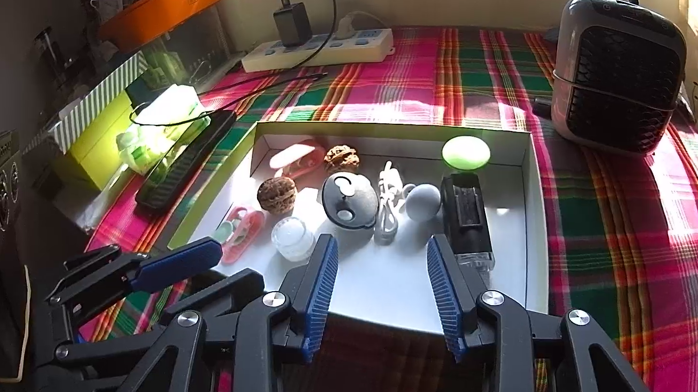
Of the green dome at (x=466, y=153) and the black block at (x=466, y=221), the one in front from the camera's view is the black block.
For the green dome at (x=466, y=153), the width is 1.3 inches.
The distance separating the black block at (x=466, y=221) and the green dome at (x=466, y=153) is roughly 2.0 inches.
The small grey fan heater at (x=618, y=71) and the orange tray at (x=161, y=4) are 23.5 inches apart.
